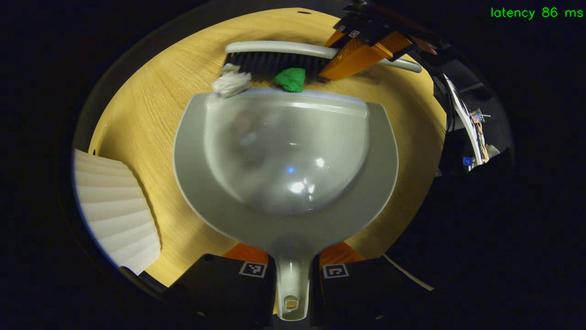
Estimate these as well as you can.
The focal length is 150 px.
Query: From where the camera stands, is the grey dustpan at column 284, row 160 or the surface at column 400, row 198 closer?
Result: the grey dustpan at column 284, row 160
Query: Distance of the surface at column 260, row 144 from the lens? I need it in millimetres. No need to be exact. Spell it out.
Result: one hundred fifty-nine millimetres
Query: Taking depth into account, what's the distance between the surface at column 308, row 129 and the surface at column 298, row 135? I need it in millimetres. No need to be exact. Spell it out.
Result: thirteen millimetres
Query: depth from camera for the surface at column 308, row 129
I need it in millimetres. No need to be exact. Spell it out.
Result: one hundred fifty-nine millimetres
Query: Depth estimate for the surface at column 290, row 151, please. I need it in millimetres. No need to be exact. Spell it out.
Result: one hundred sixty-one millimetres
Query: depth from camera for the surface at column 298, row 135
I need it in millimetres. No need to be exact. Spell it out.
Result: one hundred sixty millimetres
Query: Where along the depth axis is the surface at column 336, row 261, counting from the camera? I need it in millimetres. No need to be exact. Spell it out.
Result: seventy-six millimetres
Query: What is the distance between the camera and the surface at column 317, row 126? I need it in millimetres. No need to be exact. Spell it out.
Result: one hundred fifty-nine millimetres
